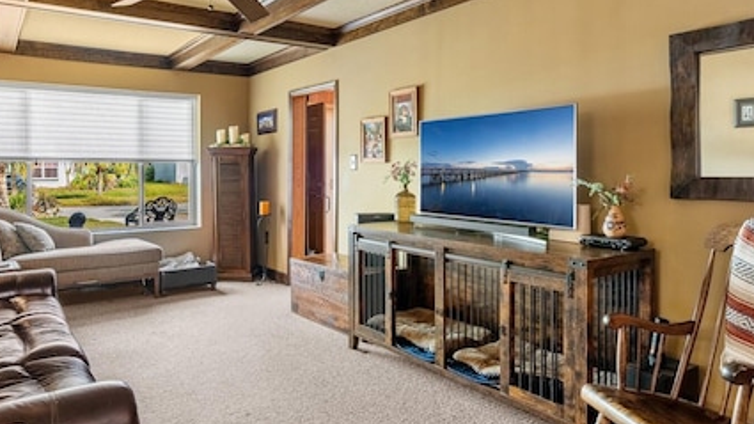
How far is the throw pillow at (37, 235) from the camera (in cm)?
507.0
